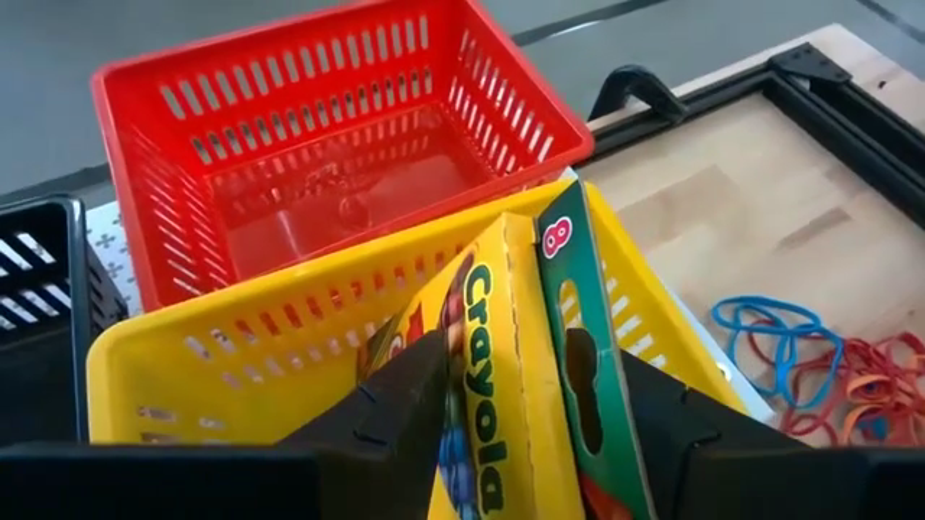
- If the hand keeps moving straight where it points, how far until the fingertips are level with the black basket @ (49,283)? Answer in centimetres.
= 6.6
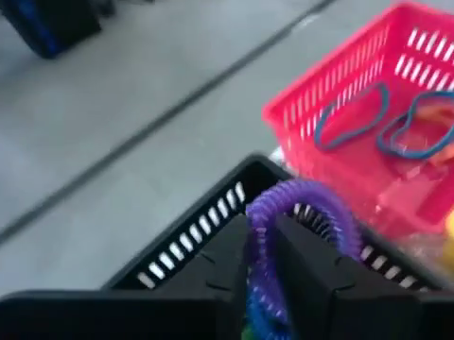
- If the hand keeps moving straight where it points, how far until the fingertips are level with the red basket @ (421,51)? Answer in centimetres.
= 15.5
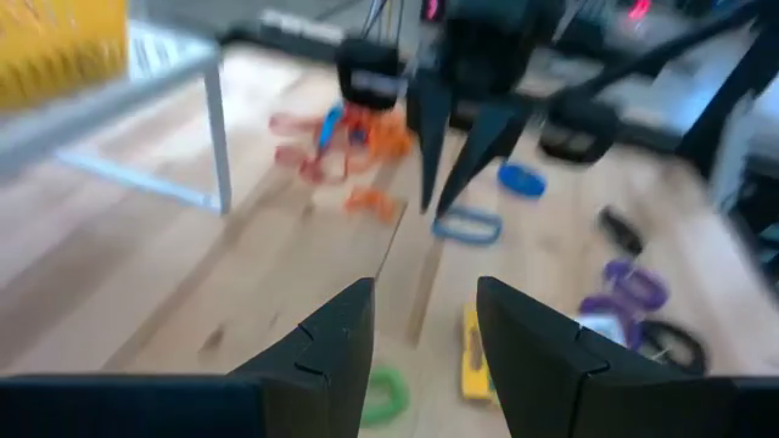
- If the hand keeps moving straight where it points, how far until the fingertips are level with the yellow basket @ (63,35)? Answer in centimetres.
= 8.5
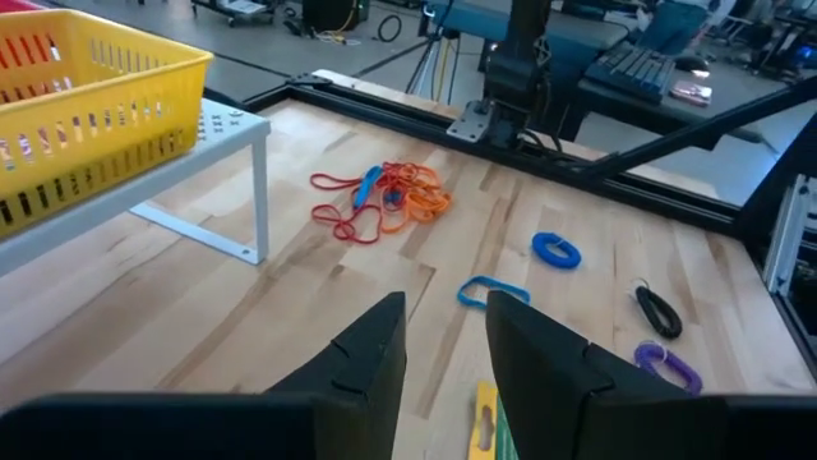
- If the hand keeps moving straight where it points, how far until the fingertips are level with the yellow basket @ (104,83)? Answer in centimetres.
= 9.6
